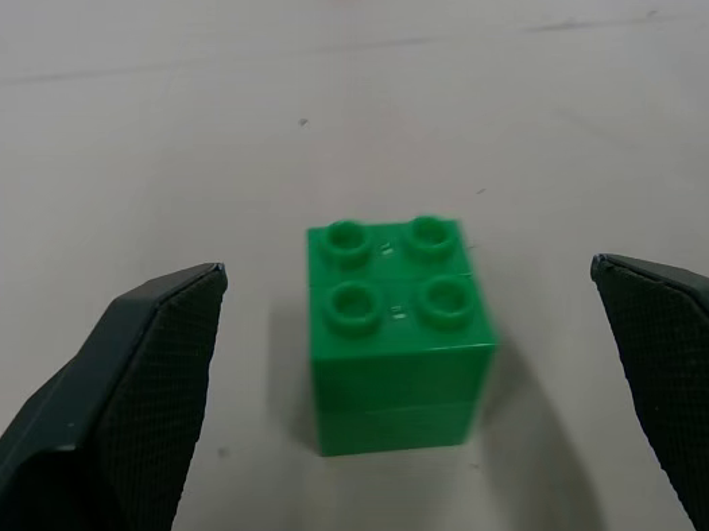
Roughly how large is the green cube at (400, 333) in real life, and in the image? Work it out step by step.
True size ~ 4.7 cm
Edges: (391, 223), (411, 448)
Apparent size = sqrt((411 - 391)**2 + (448 - 223)**2) = 226 px
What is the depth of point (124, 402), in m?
0.061
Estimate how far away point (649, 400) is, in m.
0.082
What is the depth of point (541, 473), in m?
0.111
